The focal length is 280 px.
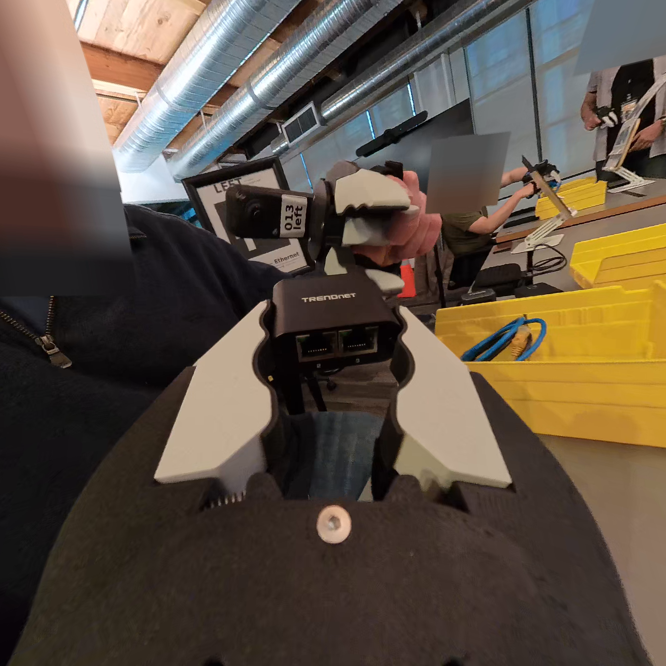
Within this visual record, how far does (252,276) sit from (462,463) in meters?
0.45

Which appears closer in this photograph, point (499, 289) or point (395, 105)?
point (499, 289)

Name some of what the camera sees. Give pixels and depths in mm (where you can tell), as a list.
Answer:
- yellow bin (558, 403): 293 mm
- coiled blue ethernet cord (504, 342)
- small black switch (324, 313): 118 mm

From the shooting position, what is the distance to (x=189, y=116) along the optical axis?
320.1 cm

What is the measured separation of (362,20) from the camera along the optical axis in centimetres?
261.2

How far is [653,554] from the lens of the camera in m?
0.20

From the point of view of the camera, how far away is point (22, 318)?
0.24 meters

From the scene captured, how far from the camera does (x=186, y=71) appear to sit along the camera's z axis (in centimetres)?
266.3

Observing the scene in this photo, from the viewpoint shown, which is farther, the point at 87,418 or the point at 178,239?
the point at 178,239

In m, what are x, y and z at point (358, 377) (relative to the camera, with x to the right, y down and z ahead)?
(0.191, 0.342, 2.125)

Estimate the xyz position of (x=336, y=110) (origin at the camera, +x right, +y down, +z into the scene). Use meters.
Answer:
(0.048, -3.251, 4.089)

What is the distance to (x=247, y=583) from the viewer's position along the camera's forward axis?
0.04 metres

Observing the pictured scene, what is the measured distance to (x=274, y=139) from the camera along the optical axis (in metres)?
4.68

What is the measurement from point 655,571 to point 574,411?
5.11 inches

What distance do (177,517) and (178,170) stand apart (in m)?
5.52

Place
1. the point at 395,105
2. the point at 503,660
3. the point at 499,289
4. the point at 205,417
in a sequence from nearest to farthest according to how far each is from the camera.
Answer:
the point at 503,660
the point at 205,417
the point at 499,289
the point at 395,105

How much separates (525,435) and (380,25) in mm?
4958

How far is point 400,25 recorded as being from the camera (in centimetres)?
351.3
